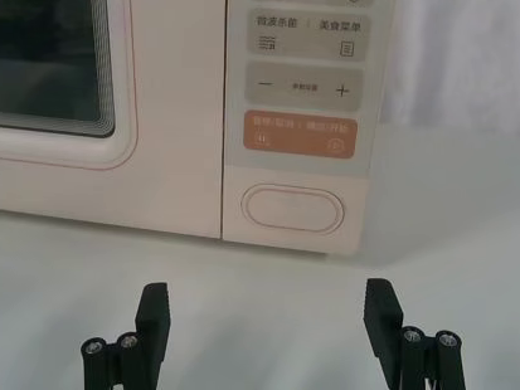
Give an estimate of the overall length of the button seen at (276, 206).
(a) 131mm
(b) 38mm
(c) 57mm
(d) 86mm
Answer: (c) 57mm
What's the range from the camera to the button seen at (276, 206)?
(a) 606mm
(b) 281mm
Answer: (b) 281mm
